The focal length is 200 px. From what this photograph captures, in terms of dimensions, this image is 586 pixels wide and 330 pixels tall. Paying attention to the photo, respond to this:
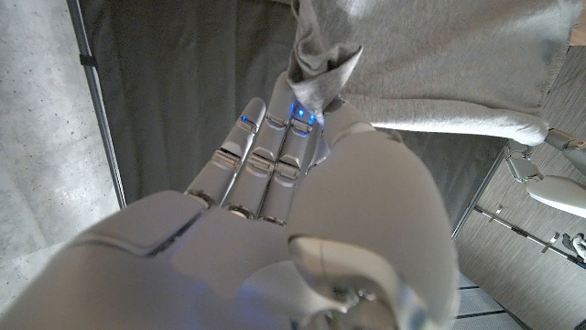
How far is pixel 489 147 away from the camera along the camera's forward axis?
0.894 m

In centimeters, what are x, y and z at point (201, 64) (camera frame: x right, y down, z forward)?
(-25.7, -28.6, 59.6)

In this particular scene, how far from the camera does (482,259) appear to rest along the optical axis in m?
1.632

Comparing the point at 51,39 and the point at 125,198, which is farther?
the point at 125,198

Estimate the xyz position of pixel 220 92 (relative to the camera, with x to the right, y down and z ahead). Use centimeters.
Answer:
(-21.6, -22.4, 63.2)

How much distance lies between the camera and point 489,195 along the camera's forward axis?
1.559 metres

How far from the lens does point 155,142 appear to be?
26.30 inches

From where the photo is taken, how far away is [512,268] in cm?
148.9

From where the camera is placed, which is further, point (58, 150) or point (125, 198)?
point (125, 198)

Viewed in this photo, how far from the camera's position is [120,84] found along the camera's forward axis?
59.0 cm

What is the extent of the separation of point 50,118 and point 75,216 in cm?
29.3

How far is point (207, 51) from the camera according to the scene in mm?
585

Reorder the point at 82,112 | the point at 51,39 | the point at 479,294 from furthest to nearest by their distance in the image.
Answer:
1. the point at 479,294
2. the point at 82,112
3. the point at 51,39

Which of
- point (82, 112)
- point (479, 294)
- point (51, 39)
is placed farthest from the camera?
point (479, 294)

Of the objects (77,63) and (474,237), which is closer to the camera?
(77,63)

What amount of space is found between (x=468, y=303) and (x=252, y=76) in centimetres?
219.7

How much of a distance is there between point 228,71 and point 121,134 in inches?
15.33

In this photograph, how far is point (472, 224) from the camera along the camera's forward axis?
5.456 feet

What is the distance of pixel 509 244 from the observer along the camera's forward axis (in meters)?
1.488

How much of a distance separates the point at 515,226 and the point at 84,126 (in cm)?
246.9

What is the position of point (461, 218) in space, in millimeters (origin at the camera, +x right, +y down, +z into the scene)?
(892, 232, 1050)

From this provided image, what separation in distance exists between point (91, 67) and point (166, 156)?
0.286m

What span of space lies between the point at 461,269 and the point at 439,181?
138.5 cm
